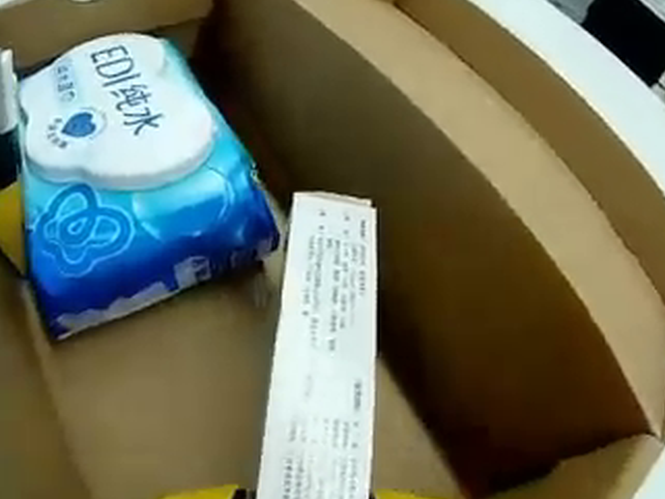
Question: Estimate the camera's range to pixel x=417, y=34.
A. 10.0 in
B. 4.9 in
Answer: A. 10.0 in

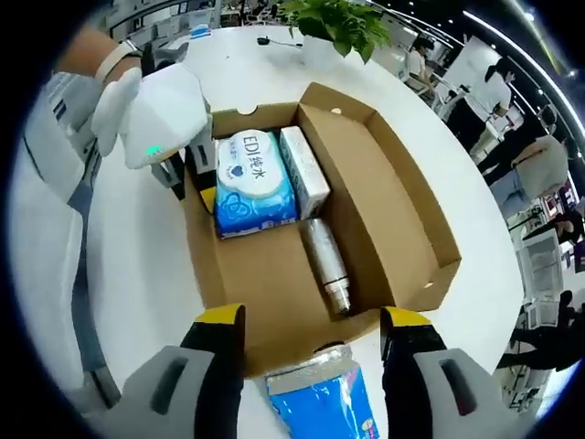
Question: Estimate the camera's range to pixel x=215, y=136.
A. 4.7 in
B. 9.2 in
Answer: B. 9.2 in

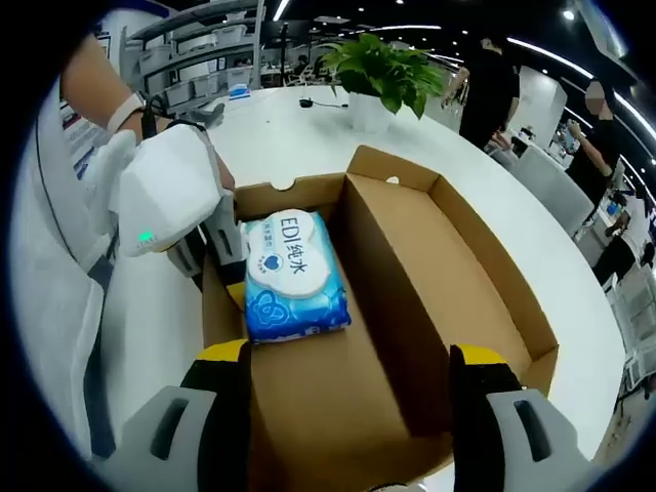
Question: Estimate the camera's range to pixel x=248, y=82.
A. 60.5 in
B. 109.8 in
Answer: A. 60.5 in

